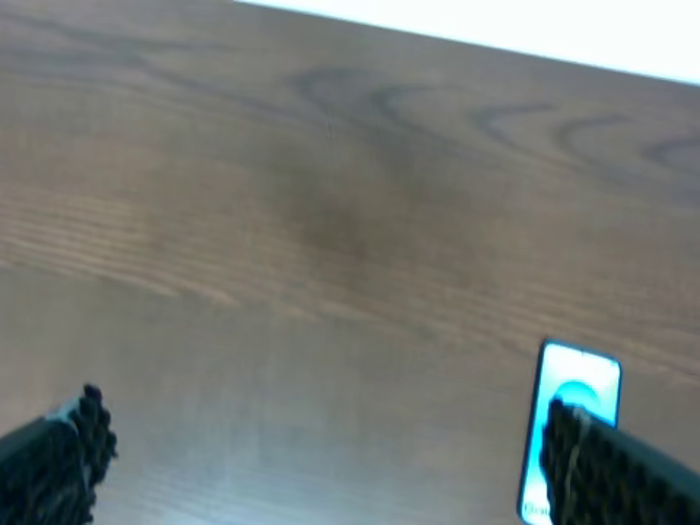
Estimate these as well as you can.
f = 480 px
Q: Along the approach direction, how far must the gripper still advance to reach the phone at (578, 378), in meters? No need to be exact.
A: 0.27 m
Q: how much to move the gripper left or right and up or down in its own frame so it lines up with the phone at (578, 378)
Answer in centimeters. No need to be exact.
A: Right by 23 cm / down by 21 cm
